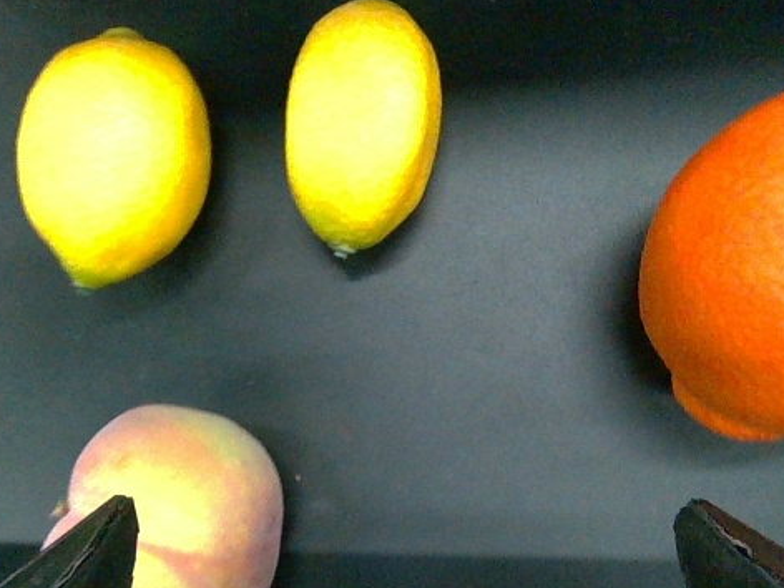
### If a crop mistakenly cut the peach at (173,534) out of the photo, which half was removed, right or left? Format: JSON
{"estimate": "left"}

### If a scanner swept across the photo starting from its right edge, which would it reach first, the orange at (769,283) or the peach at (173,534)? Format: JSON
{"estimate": "the orange"}

